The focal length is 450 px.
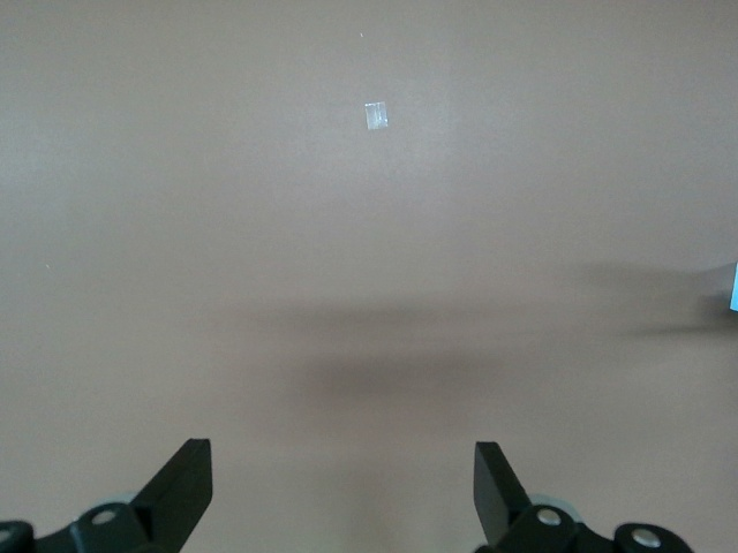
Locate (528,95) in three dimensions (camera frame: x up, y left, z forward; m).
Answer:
(0.217, -0.182, 0.518)

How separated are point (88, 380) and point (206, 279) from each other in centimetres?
22.8

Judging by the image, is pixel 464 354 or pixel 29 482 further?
pixel 29 482

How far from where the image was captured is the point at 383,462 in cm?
61.1

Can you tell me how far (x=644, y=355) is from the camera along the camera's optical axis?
0.567 metres

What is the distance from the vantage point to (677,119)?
515mm

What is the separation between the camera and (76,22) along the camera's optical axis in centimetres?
52.6

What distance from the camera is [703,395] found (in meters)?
0.573

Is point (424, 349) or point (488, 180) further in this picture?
point (424, 349)

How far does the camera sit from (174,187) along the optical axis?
21.93 inches

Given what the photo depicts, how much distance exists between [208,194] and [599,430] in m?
0.592

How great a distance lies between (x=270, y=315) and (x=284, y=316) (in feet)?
0.060

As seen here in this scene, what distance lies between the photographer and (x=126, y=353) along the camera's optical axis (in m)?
0.600

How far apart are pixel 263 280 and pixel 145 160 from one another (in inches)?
8.16

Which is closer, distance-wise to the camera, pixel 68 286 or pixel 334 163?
pixel 334 163

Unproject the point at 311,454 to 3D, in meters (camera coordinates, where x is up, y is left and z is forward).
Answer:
(-0.239, 0.084, 0.614)

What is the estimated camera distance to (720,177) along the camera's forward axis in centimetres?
52.4

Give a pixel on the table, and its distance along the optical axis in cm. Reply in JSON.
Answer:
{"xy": [343, 468], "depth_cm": 61.5}
